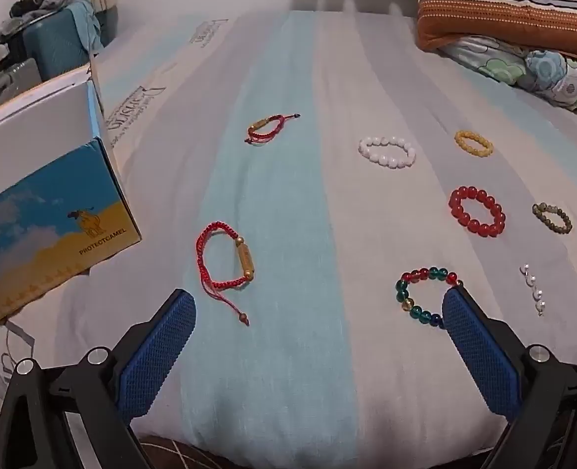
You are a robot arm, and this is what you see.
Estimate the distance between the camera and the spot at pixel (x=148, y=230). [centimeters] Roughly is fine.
approx. 30 centimetres

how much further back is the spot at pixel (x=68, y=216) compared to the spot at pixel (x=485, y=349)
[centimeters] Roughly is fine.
approx. 15 centimetres

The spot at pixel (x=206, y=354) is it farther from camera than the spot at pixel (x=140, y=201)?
nope

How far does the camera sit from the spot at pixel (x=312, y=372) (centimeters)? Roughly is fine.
approx. 21 centimetres

